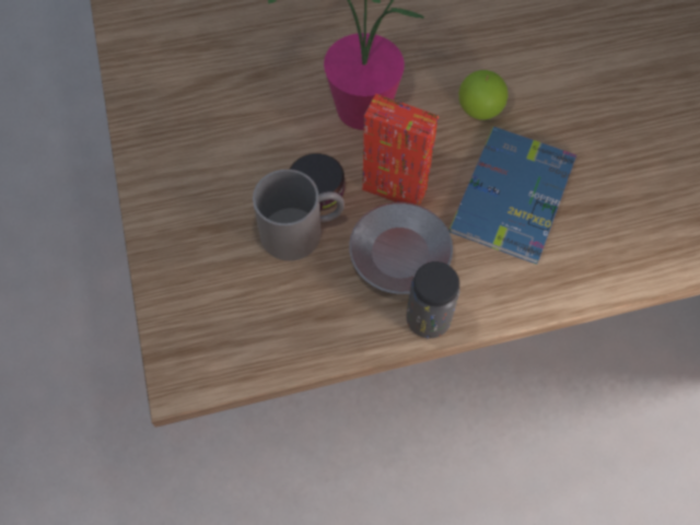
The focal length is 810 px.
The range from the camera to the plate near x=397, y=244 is 117.7 cm.
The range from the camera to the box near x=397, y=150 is 109.4 cm.
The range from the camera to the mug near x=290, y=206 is 119.9 cm.
